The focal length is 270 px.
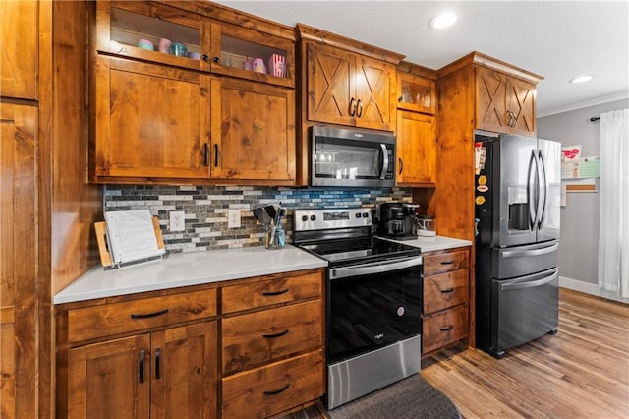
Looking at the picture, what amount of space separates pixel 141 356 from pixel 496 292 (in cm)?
244

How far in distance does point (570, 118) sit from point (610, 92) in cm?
48

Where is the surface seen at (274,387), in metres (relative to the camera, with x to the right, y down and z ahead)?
(-0.22, 0.98, 1.48)

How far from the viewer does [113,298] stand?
3.75 feet

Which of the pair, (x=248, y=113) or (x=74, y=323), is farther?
(x=248, y=113)

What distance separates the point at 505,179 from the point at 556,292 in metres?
1.31

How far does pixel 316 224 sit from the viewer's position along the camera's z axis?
2188 mm

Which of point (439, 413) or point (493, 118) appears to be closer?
point (439, 413)

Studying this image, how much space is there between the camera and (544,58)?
230 centimetres

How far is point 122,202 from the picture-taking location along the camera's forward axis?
5.52ft

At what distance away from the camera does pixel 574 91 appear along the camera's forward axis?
10.2 feet

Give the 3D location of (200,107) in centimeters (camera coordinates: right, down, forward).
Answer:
(-68, -61, 161)

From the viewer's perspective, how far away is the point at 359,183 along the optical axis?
6.79ft

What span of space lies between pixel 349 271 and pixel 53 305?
1.37 metres

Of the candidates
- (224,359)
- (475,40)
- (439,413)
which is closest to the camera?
(224,359)

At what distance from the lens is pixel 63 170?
1.17 m

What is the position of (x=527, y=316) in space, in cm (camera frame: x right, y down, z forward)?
(181, 91, 228)

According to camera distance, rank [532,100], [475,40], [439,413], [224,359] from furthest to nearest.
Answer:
[532,100], [475,40], [439,413], [224,359]

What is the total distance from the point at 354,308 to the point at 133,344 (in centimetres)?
116

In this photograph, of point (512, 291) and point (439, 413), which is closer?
point (439, 413)

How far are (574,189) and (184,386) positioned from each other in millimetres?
4841

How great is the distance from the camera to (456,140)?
7.77 ft

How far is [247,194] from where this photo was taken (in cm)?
204
